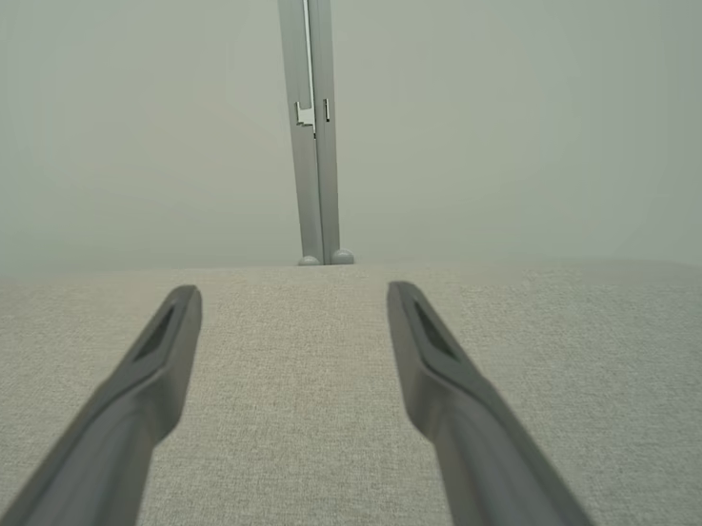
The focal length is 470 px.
> Please compare point column 321, row 503 and point column 617, row 377 and say which is nearer to the camera.
point column 321, row 503
> Please estimate how far point column 321, row 503 lies from point column 45, row 236. Measure in centimetres. Number only.
76.9
> How far off is point column 452, row 282 from whoever took this picture? Measure in centimetres. Number only.
44.8
> the camera and point column 649, row 16 less than 31 cm apart?
no
> What's the distance to point column 45, row 236 from the camera position? Measure in centimetres. Number only.
76.9
> What's the camera depth reading for point column 579, row 171? Measure in centimetres. Number only.
74.9
> Guess how far point column 189, row 220 is from the lens. Measure in centimetres. Number only.
76.4
> What's the length of the vector from point column 579, row 171 to point column 649, row 16? Measure in centimetres. Number only.
21.3
